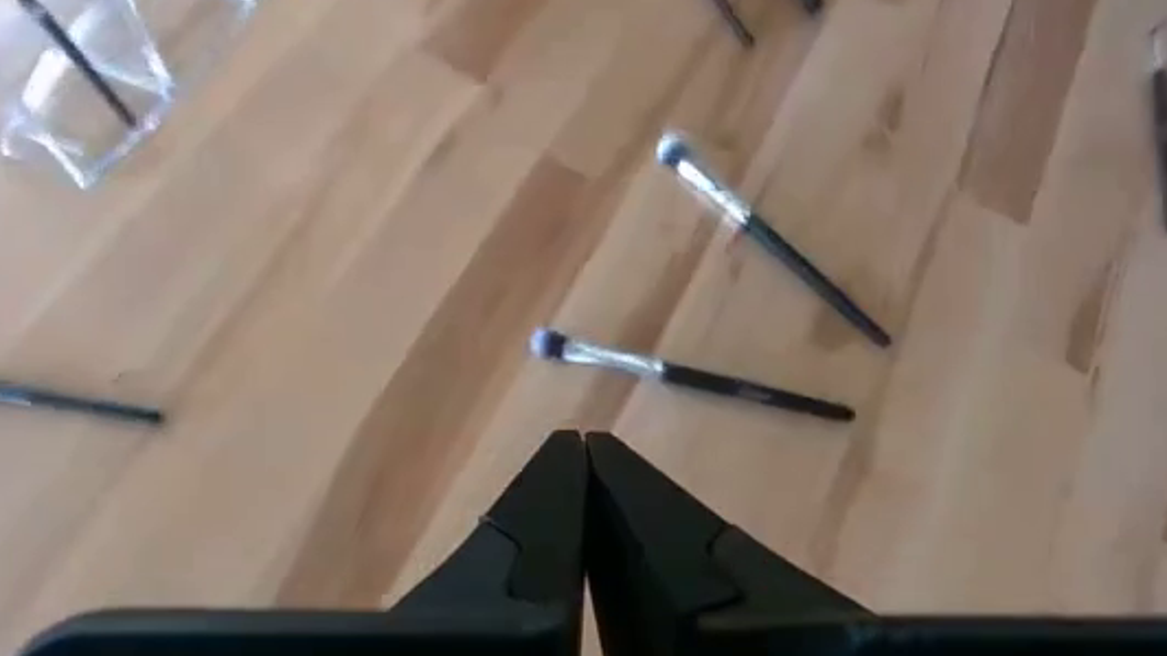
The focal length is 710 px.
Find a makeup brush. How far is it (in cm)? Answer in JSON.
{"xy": [676, 154], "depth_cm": 33.6}
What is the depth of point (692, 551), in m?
0.069
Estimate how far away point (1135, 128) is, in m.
0.377
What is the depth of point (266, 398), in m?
0.277
